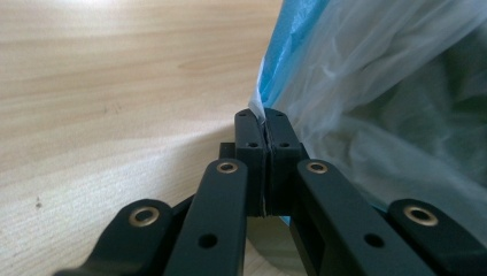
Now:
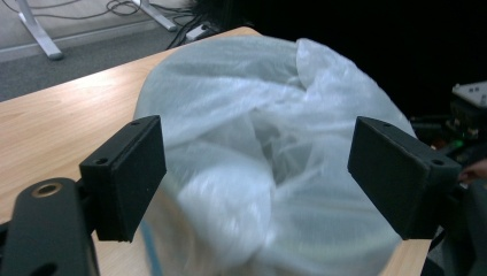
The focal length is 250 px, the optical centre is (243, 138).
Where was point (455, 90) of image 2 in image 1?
out of view
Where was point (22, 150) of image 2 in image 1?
out of view
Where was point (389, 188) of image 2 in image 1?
on the gripper
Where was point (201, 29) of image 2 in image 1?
out of view
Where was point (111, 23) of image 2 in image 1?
out of view
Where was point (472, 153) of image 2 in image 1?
out of view
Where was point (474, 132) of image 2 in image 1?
out of view
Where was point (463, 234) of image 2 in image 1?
on the gripper
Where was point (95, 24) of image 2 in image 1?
out of view
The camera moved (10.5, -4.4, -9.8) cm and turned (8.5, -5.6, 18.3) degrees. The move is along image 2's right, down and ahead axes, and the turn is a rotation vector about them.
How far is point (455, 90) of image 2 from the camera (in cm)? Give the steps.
Same point in image 1: out of view, so can't triangulate
Depth by eye: about 34.1 cm
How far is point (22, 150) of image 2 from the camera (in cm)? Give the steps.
Same point in image 1: out of view, so can't triangulate
Depth by eye: about 33.6 cm
